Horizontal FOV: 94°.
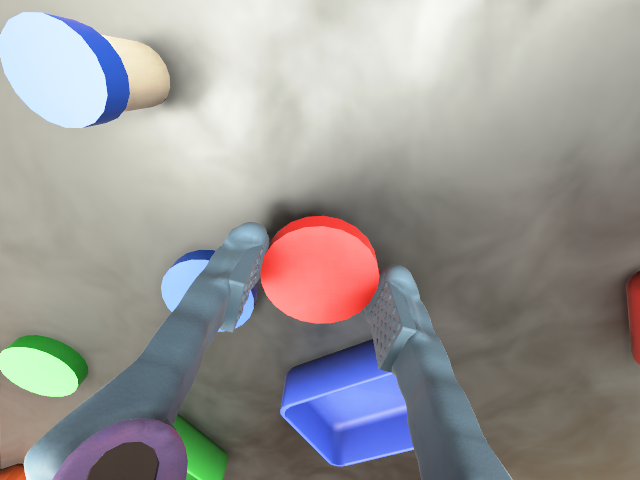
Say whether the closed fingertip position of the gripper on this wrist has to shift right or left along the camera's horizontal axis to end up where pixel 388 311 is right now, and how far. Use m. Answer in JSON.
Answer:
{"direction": "right", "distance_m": 0.027}

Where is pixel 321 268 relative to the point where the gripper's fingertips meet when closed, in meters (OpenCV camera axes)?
(0.001, -0.003, -0.008)

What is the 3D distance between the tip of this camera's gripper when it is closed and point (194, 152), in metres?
0.081

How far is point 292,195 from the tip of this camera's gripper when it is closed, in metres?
0.041

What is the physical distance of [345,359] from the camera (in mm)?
186

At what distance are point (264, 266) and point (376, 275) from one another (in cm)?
4.8

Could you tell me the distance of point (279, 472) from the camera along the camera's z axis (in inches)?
11.01

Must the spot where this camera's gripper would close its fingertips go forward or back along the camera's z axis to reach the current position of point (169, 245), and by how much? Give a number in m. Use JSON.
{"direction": "forward", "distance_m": 0.028}

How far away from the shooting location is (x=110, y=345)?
0.665 feet

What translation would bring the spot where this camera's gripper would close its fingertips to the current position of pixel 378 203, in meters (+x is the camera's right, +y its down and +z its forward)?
(0.029, -0.033, 0.012)

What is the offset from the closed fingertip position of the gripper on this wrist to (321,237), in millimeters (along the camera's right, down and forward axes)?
(1, -16, -15)

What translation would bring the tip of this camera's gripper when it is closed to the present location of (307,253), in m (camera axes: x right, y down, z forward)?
(-0.005, -0.010, -0.011)

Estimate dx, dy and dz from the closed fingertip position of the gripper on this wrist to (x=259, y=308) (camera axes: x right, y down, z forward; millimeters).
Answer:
(-37, 27, 48)

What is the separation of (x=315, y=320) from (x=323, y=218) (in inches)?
1.99

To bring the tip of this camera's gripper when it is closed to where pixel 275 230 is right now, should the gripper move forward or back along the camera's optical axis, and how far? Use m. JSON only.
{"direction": "forward", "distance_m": 0.021}

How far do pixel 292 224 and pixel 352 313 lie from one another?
0.166 ft

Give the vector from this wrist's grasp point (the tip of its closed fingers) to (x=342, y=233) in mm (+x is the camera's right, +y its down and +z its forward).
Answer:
(9, -18, -17)

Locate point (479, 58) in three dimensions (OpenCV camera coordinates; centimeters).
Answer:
(6.3, -7.1, 11.7)

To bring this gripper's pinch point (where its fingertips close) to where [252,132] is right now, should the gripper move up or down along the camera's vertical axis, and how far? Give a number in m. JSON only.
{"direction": "up", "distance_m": 0.063}

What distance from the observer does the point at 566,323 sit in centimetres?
18.1
